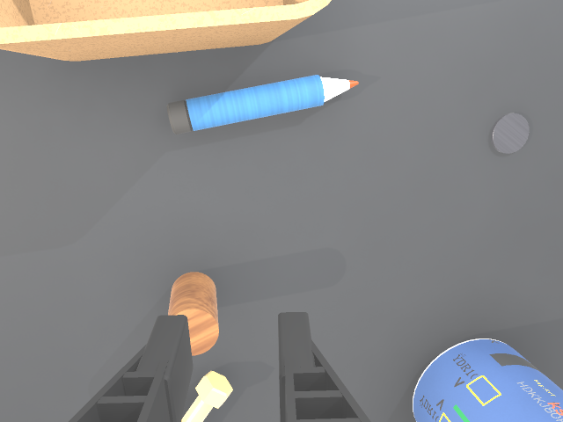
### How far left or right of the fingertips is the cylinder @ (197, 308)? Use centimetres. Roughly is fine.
The lateral offset of the cylinder @ (197, 308) from the gripper fingertips is 2 centimetres to the left.

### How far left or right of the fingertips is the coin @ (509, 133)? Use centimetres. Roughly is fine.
The lateral offset of the coin @ (509, 133) from the gripper fingertips is 13 centimetres to the right.

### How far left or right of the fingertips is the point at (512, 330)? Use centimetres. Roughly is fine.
The lateral offset of the point at (512, 330) from the gripper fingertips is 15 centimetres to the right.

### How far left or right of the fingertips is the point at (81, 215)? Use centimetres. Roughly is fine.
The lateral offset of the point at (81, 215) from the gripper fingertips is 8 centimetres to the left.

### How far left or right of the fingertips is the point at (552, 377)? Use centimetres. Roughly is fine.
The lateral offset of the point at (552, 377) from the gripper fingertips is 19 centimetres to the right.

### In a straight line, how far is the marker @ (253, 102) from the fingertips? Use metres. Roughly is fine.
The distance from the fingertips to the marker @ (253, 102) is 0.11 metres.

